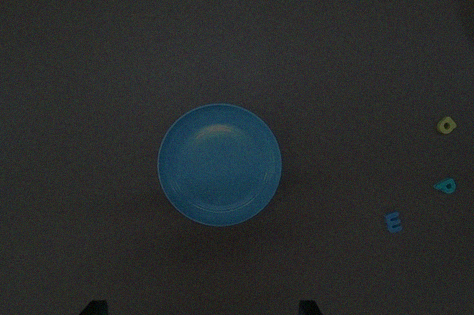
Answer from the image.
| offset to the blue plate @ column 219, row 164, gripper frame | 0.2 centimeters right, 6.4 centimeters up and 37.7 centimeters forward |
